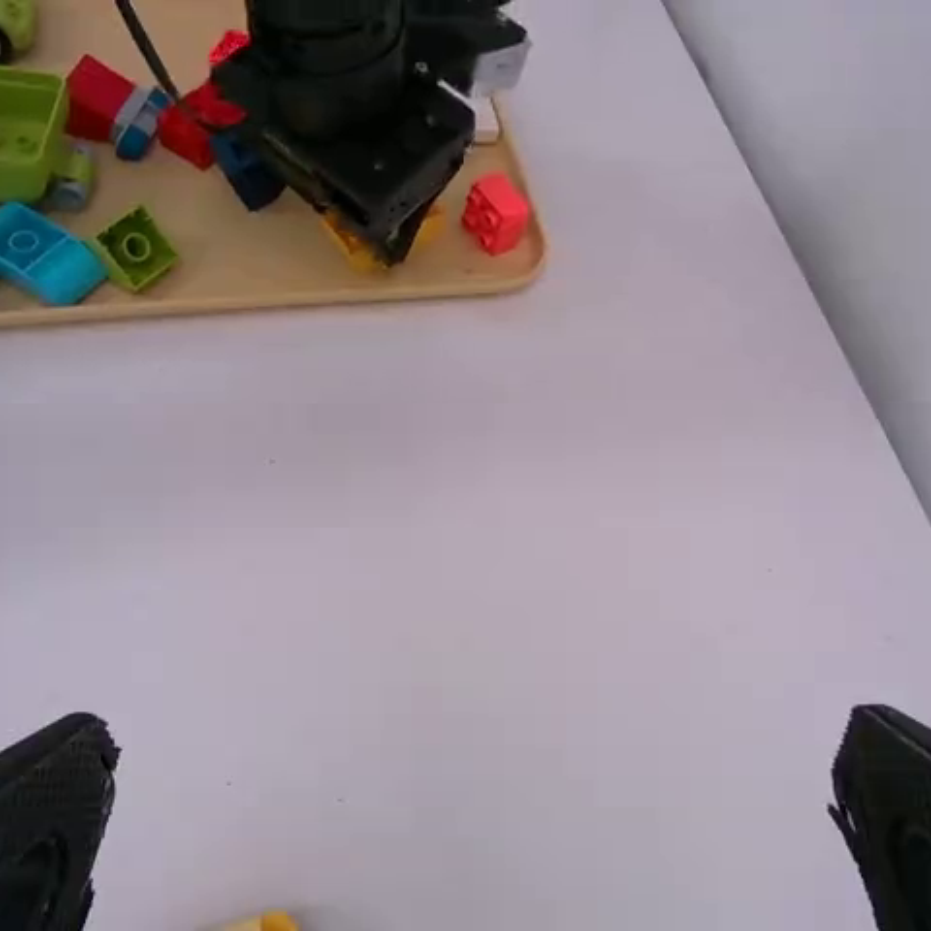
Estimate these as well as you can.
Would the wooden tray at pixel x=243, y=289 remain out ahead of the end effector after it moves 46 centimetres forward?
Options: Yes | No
No

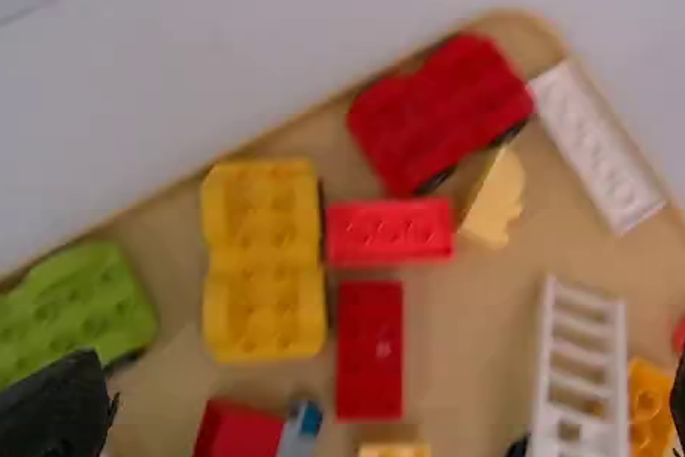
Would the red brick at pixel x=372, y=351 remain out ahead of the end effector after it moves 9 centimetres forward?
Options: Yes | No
Yes

